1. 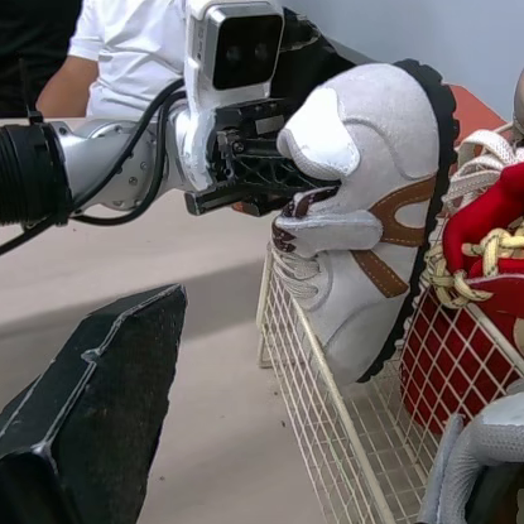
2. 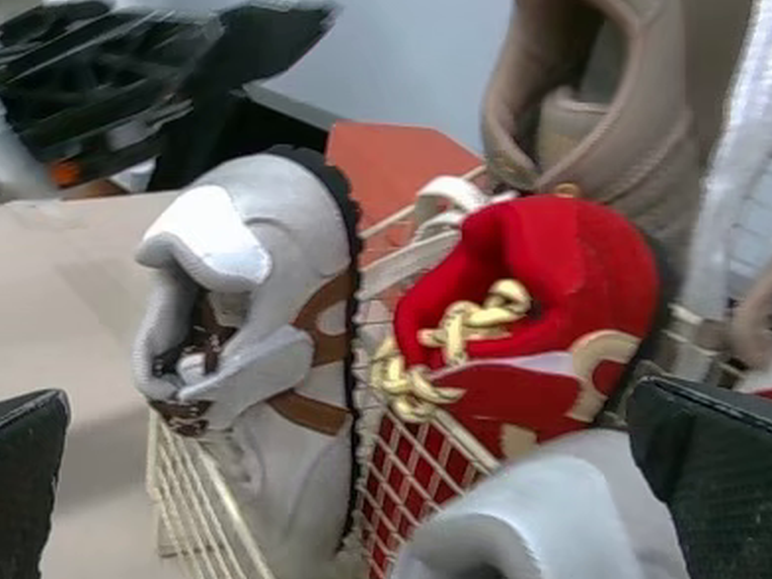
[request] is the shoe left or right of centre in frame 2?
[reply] Left.
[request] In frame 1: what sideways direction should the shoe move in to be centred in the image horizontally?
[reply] Left.
